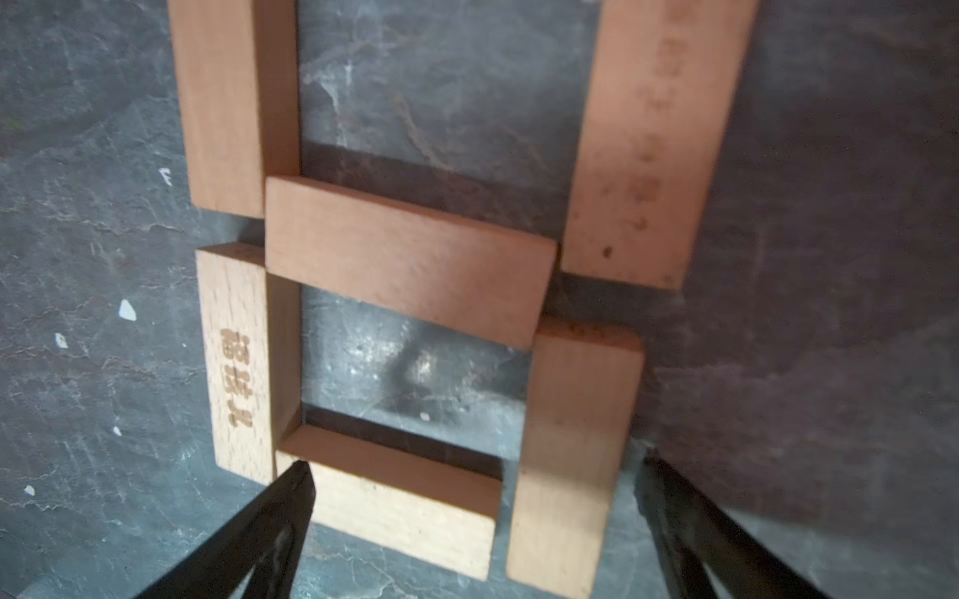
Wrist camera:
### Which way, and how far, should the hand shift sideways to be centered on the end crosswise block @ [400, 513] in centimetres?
left by 2.4

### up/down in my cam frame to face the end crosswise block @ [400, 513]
down

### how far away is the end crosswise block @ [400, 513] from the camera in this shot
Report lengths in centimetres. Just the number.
10.7

